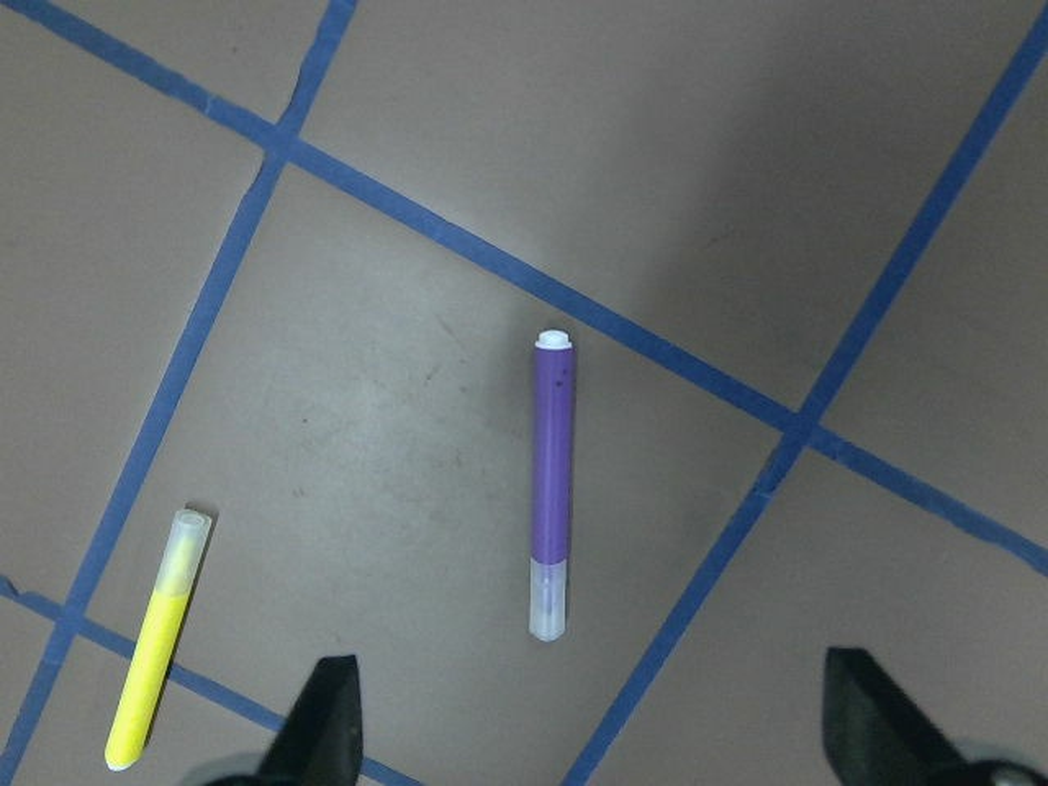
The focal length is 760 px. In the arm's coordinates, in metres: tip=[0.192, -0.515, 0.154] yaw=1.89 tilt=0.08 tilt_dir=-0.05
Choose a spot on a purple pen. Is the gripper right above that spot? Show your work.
Purple pen: at (554, 352)
Going straight down, the gripper lands at: (570, 462)
Gap right in the picture ~ -0.006 m
Gap up in the picture ~ 0.048 m
Picture right, in the arm's axes = (cos(yaw), sin(yaw)) = (cos(1.89), sin(1.89)) = (-0.314, 0.949)
Picture up, in the arm's axes = (-sin(yaw), cos(yaw)) = (-0.949, -0.314)
Move = gap right * picture right + gap up * picture up = -0.006 * (-0.314, 0.949) + 0.048 * (-0.949, -0.314) = (-0.044, -0.021) m
Target = tip + move = (0.192, -0.515) + (-0.044, -0.021) = (0.148, -0.536) m
Distance to move = sqrt((-0.044)**2 + (-0.021)**2) = 0.049 m
Lined up (within 0.02 m)? 0.049 >= 0.02, so no
